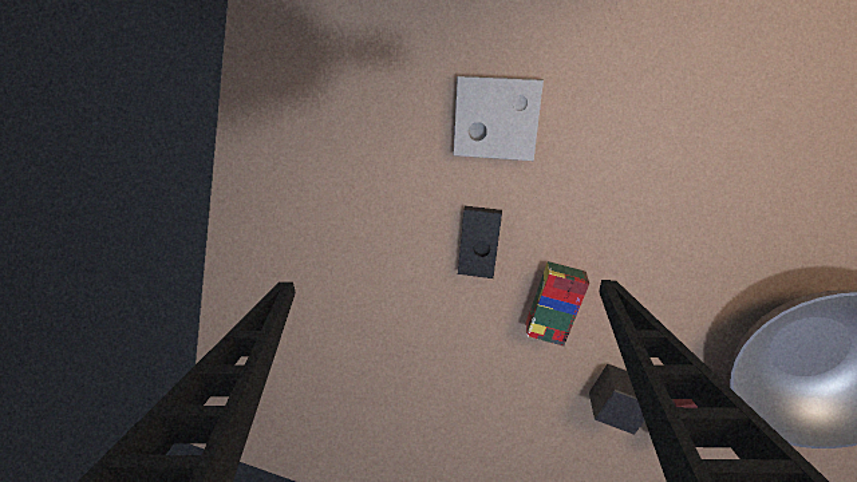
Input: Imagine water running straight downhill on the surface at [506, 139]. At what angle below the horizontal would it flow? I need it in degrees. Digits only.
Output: 0
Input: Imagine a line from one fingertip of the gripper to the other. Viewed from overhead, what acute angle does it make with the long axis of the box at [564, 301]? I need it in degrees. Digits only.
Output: 77
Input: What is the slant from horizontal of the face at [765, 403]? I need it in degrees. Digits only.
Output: 46
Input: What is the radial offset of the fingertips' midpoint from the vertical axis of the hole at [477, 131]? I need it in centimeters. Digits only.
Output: 2.5
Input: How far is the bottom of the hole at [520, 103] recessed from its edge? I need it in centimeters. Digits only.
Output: 0.4
